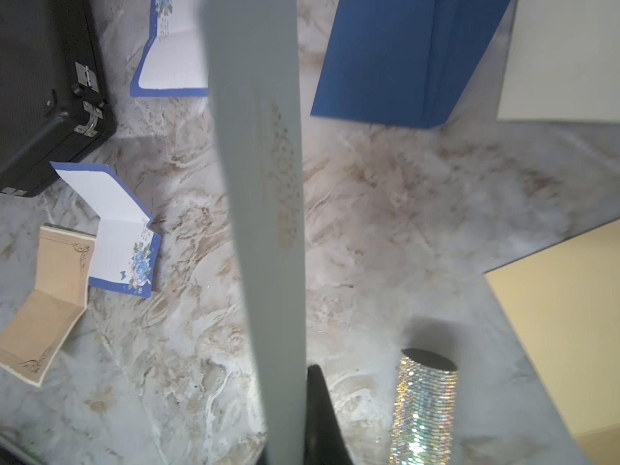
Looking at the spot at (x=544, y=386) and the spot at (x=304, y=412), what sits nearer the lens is the spot at (x=304, y=412).
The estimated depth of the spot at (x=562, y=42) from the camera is 20 cm.
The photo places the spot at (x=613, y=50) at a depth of 19 cm.
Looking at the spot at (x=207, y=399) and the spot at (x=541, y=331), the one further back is the spot at (x=207, y=399).
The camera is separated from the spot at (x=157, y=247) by 31 cm.
